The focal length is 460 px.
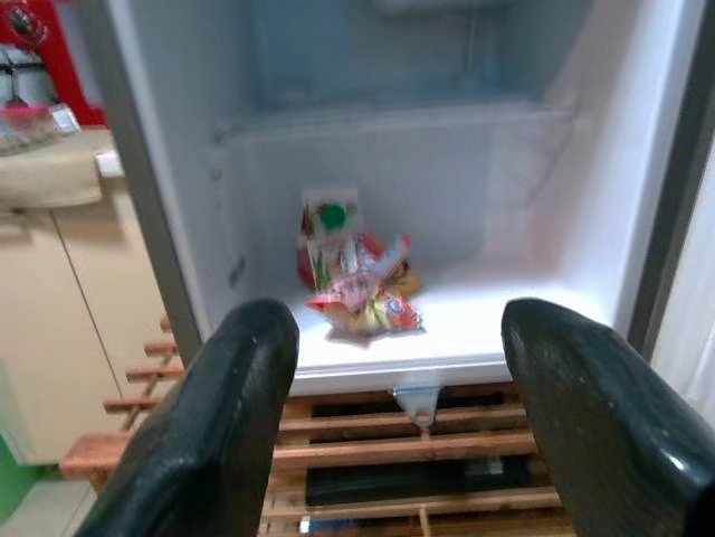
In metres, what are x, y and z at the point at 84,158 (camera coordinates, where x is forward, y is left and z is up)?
(0.697, 0.431, 0.169)

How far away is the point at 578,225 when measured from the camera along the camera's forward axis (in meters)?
0.437

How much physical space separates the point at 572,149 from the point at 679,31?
14.7cm

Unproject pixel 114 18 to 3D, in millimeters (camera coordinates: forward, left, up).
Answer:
(283, 156, 156)

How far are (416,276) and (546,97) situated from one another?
23.0 cm

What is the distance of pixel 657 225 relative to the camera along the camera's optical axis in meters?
0.339

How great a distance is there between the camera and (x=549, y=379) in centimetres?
8.2

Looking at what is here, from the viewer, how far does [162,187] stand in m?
0.331

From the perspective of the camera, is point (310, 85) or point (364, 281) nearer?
point (364, 281)

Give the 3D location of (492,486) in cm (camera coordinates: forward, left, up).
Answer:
(50.0, -14.3, -24.1)

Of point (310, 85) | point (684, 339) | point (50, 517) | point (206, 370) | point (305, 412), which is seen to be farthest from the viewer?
point (50, 517)

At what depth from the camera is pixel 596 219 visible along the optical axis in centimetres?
40.4

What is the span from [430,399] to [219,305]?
20.5 centimetres

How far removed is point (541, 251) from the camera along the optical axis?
0.524m

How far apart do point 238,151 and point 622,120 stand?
33.9cm

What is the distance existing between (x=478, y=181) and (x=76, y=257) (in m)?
0.686

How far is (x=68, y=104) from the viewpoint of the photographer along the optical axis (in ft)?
3.162

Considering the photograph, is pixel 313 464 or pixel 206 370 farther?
pixel 313 464

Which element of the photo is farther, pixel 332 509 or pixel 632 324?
pixel 332 509

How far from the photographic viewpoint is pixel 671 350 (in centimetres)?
33.5

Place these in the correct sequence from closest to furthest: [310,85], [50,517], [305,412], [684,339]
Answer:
[684,339]
[305,412]
[310,85]
[50,517]

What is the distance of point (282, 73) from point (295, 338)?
586mm

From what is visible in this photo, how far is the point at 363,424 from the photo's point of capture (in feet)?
1.257
